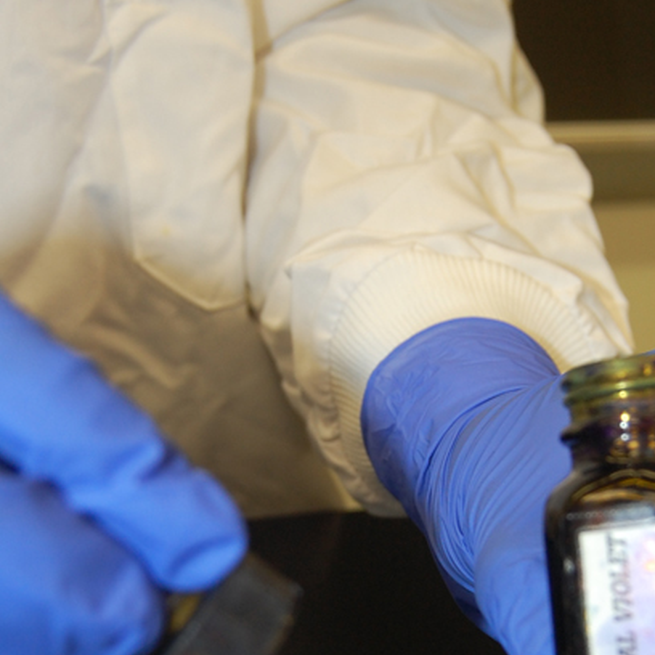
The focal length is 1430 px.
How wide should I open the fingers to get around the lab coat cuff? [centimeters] 7.1
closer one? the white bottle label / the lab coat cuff white bottle label
